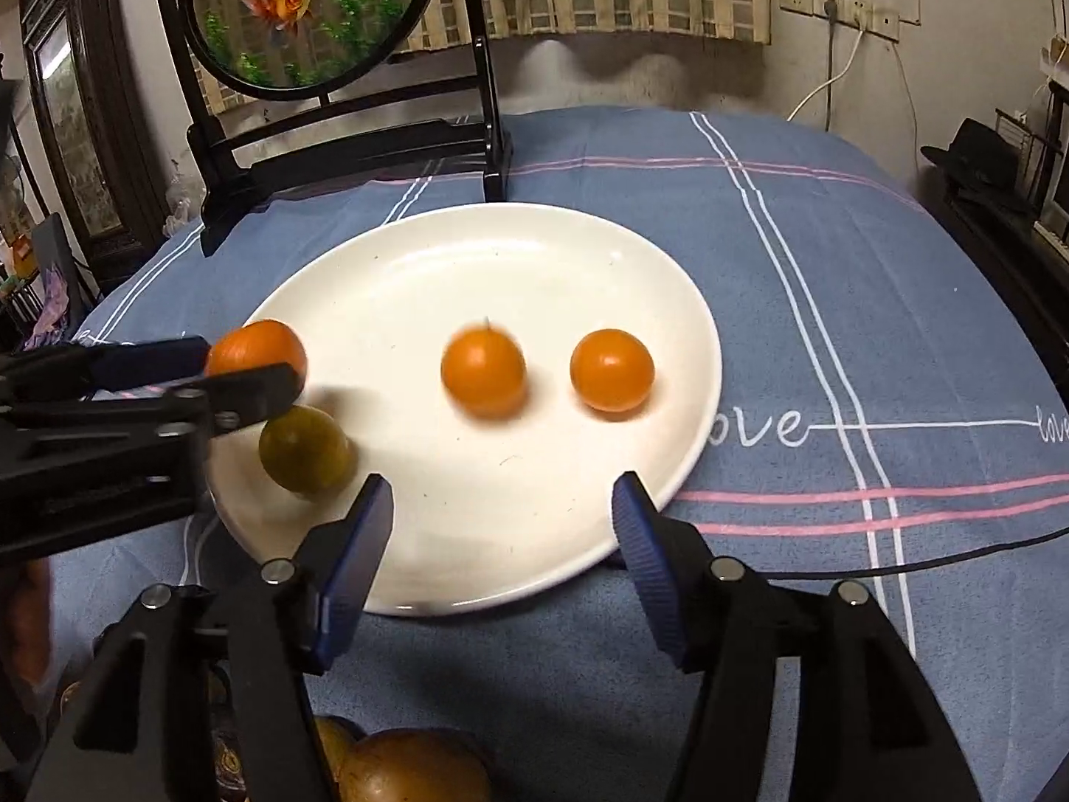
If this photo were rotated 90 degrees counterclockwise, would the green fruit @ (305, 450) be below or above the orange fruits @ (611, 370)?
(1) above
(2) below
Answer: 2
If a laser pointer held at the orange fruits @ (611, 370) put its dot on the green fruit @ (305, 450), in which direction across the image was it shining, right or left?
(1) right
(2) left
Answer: 2
